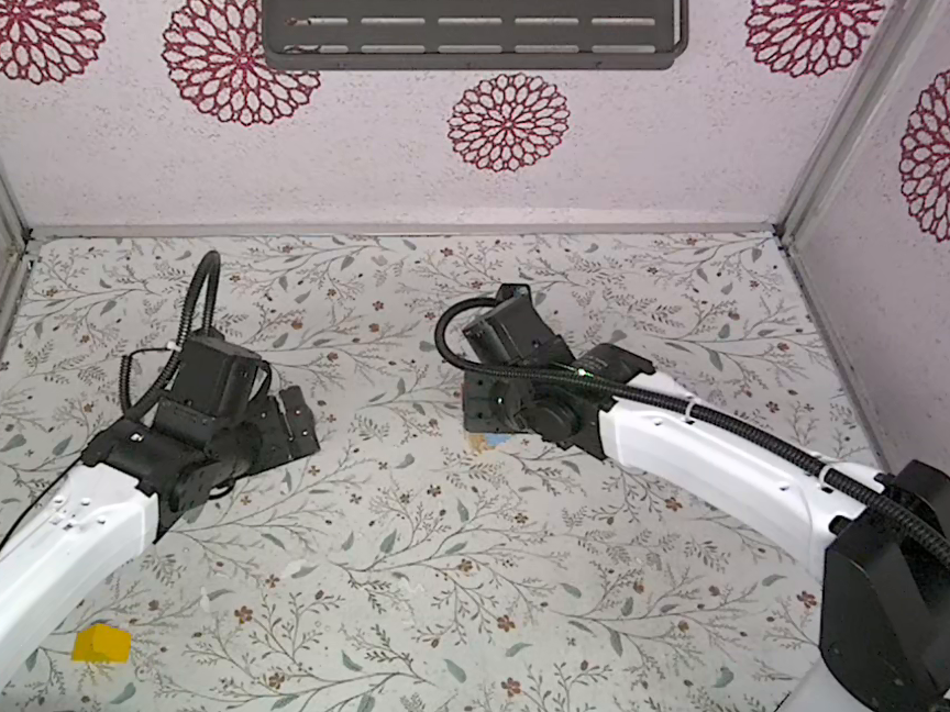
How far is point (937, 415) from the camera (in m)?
0.984
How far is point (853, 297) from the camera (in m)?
1.130
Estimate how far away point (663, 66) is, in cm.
96.0
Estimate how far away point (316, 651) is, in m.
0.853
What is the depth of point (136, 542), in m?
0.565
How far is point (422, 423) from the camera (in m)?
1.032
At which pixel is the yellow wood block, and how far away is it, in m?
(101, 643), 0.846 m
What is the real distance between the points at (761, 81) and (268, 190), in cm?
70.3
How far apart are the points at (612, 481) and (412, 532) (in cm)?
25.1
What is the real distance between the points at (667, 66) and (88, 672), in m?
0.922
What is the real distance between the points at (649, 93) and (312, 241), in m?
0.520
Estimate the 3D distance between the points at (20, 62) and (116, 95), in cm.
12.2
